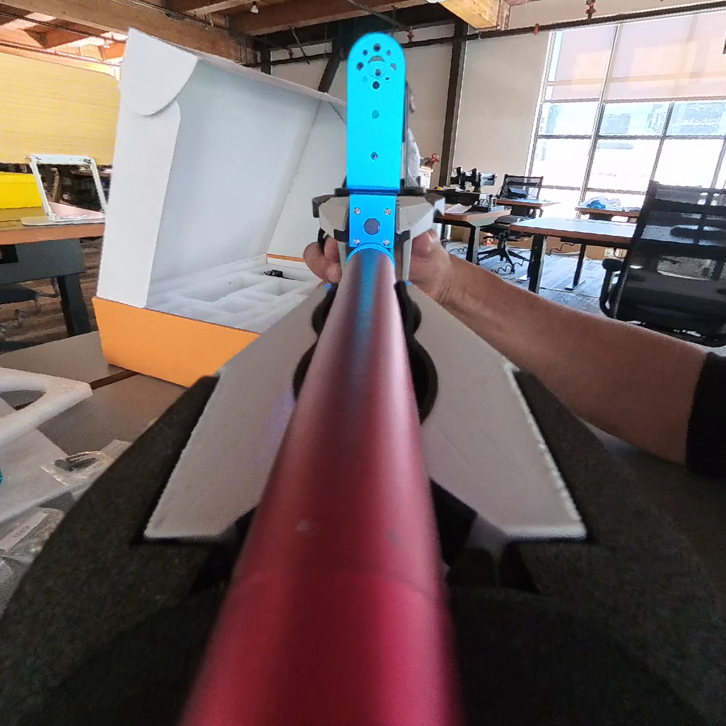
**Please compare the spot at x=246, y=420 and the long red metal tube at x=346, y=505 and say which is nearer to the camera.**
That's the long red metal tube at x=346, y=505.

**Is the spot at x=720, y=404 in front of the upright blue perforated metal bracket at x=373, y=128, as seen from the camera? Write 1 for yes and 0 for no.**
0

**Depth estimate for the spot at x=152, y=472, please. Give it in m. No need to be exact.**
Its depth is about 0.07 m.

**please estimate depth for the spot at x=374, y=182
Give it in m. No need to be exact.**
The spot at x=374, y=182 sits about 0.19 m away.

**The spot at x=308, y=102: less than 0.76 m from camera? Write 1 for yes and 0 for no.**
1

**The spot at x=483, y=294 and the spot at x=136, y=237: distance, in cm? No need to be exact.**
Estimated: 35 cm.

